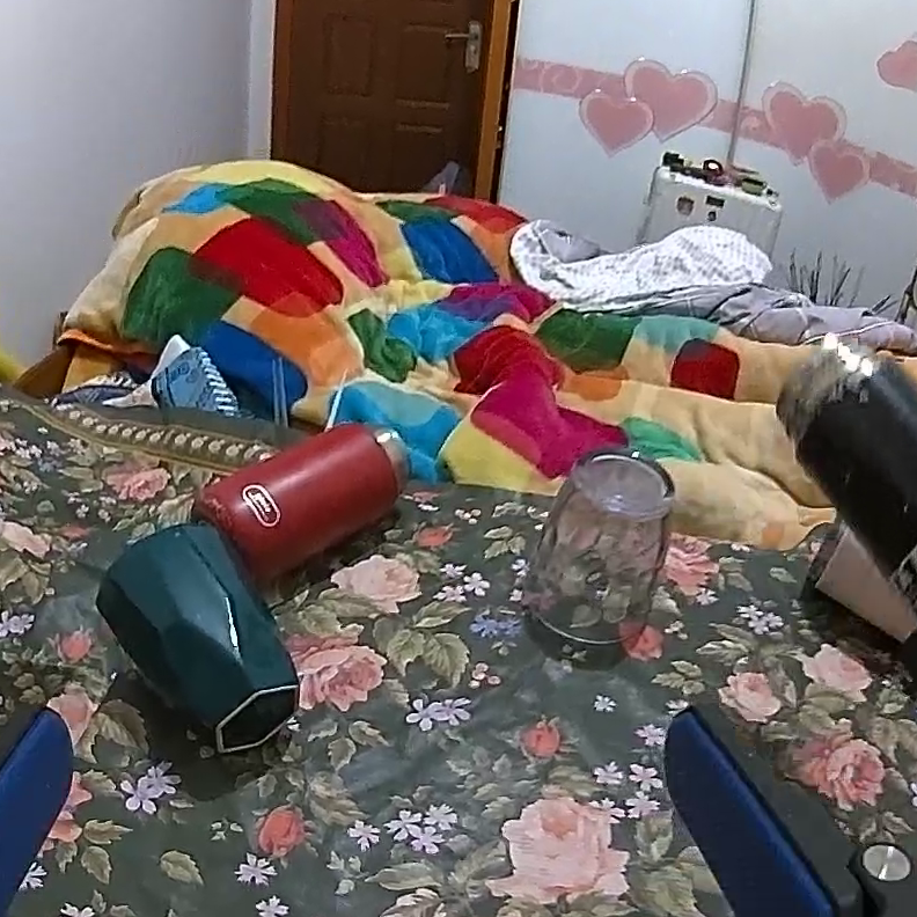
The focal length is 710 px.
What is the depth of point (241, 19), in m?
2.268
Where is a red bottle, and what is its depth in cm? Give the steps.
Pixel: (299, 493)
Opposite edges: (280, 451), (334, 545)
Apparent size = √((334 - 280)² + (545 - 451)²) = 108 px
True size ≈ 5.9 cm
Depth = focal length · true size / apparent size = 710 · 5.9 / 108 = 38.8 cm
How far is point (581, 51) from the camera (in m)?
1.722
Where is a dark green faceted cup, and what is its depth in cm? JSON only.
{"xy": [200, 638], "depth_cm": 28.3}
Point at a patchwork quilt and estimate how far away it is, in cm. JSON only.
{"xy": [426, 308], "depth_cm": 91.5}
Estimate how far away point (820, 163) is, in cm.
167.4
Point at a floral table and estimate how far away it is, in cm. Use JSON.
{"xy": [368, 875], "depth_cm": 25.9}
